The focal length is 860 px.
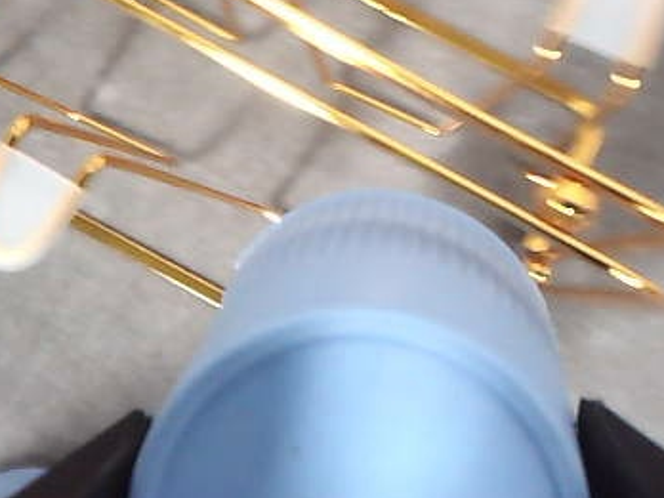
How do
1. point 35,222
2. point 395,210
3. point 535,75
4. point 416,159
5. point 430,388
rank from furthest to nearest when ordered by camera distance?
1. point 535,75
2. point 416,159
3. point 35,222
4. point 395,210
5. point 430,388

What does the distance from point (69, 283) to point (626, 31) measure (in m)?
0.228

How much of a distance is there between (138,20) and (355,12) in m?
0.081

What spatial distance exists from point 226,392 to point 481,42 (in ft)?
0.761

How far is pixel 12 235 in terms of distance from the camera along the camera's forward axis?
17.5cm

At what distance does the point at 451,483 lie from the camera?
109 mm

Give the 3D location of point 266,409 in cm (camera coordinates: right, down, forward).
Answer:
(-0.8, 2.0, 10.9)

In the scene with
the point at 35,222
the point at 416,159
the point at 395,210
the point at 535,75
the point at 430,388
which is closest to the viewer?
the point at 430,388

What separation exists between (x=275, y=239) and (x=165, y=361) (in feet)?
0.625

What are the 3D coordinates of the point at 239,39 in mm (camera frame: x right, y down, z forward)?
(-34, -77, 316)

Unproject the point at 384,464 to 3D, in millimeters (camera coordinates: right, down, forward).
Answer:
(7, 27, 109)

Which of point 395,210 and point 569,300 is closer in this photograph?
point 395,210

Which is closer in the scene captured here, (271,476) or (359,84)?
(271,476)

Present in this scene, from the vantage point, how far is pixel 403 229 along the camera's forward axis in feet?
0.431

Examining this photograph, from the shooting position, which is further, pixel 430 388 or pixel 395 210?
pixel 395 210

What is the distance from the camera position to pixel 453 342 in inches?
4.19

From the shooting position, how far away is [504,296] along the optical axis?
0.127 m

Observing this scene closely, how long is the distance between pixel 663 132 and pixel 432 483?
0.772ft

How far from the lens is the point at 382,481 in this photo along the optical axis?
109mm

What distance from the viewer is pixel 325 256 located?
0.124m

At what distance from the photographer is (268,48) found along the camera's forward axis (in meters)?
0.317

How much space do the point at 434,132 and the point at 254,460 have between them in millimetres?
218

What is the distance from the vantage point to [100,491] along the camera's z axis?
102mm
